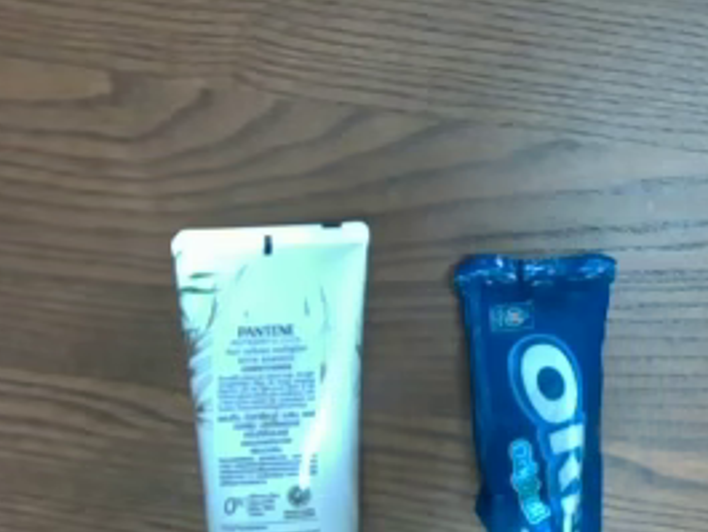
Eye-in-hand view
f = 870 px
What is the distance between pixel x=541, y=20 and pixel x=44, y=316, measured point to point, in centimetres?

I'd say 23.4 centimetres.

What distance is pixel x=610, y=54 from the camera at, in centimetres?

33.9 centimetres or so.

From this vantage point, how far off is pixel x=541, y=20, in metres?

Close to 0.343 metres.

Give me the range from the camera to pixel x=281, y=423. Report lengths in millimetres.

Somewhere near 336 millimetres.

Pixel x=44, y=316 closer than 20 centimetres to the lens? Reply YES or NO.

NO

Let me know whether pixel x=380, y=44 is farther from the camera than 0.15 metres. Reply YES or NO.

YES

